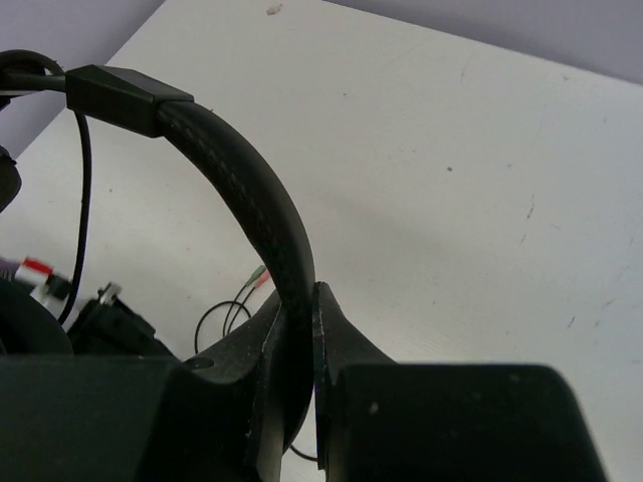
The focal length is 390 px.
Q1. Tell me the distance between the camera and point <479, 275>. Answer in cm.
A1. 45.4 cm.

Q2. Who is nearer to the camera, point <67, 121> or the small plugs at <253, 284>?
A2. The small plugs at <253, 284>.

Q3. I want the depth gap: how far behind point <407, 293> is point <326, 61>, in cm?
A3. 17.9 cm.

Q4. does the camera sit more than 30 cm from point <485, 270>
A4. Yes.

Q5. What distance is point <61, 387> from the camera at, in cm?
A5. 3.4 cm.

Q6. Report the depth value at point <465, 57>. Answer in cm.
A6. 58.1 cm.

Q7. How far do you reckon point <67, 121> is from the small plugs at <253, 284>, in cm?
A7. 54.0 cm.

